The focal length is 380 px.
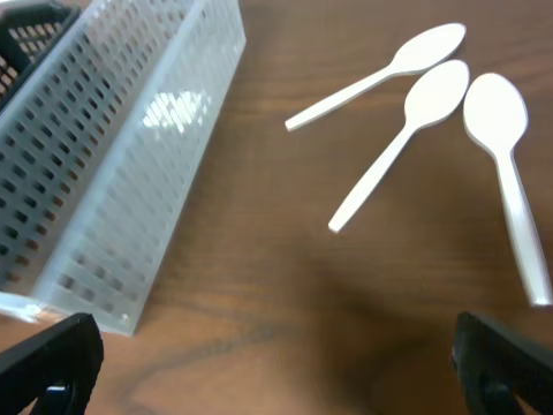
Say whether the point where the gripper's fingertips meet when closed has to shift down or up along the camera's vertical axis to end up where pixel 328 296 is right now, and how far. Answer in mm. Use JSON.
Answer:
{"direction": "down", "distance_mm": 20}

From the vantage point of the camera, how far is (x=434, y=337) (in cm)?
20.4

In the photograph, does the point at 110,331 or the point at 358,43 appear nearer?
the point at 110,331

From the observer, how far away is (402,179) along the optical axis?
263mm

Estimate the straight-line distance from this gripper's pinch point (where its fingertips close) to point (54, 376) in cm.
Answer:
4.8

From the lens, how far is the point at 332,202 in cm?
26.5

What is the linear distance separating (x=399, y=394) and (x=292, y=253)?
103 millimetres

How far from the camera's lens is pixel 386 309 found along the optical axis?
0.714ft

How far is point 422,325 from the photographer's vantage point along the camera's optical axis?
20.9 centimetres

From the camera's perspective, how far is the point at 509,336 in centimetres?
7.8

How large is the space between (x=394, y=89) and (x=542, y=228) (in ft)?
0.508

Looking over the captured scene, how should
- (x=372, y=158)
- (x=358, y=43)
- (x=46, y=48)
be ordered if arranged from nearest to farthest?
(x=372, y=158) → (x=46, y=48) → (x=358, y=43)

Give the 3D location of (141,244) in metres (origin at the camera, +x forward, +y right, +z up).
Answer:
(0.245, -0.089, -0.025)

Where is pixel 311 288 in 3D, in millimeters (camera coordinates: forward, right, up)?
(235, 22, -51)

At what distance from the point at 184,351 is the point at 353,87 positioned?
0.247 m

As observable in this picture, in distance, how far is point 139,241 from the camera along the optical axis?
9.56 inches

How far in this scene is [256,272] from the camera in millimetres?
249

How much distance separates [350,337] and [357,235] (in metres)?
0.066

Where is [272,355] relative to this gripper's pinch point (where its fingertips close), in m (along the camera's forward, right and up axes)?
(0.122, 0.000, -0.052)

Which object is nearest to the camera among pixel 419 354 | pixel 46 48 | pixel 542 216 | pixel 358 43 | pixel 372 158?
pixel 419 354

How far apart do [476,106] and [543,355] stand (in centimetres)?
25.4

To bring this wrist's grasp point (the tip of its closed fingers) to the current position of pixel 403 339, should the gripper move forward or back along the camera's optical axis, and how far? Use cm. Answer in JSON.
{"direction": "forward", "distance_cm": 11.2}

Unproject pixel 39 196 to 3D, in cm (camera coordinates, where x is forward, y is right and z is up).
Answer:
(29.5, -19.1, 0.9)

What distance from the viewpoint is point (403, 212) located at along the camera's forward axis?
0.249 metres

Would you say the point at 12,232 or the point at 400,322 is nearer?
the point at 400,322

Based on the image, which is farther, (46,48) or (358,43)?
(358,43)

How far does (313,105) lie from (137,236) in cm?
18.2
